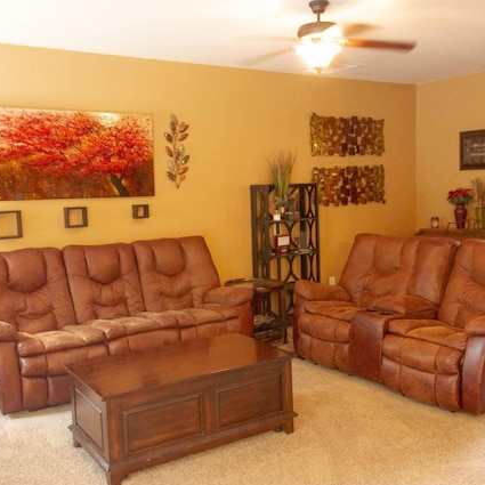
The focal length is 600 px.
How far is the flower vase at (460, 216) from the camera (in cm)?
643.0
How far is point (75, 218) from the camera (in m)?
4.887
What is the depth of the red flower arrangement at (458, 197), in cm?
639.8
